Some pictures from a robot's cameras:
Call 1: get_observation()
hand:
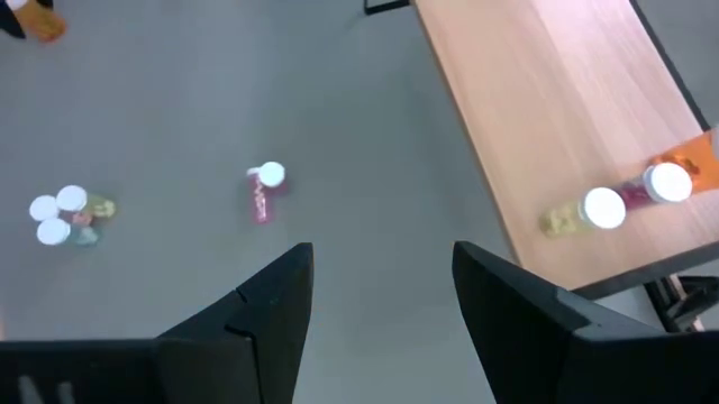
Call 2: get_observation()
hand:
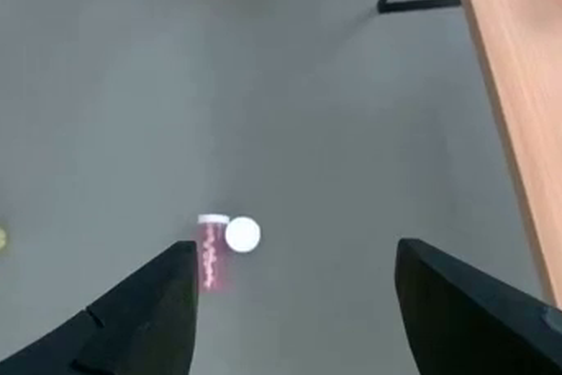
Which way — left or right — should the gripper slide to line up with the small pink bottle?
left
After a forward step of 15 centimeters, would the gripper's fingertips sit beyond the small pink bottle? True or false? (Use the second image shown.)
false
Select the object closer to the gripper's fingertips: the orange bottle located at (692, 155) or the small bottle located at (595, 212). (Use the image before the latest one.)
the small bottle
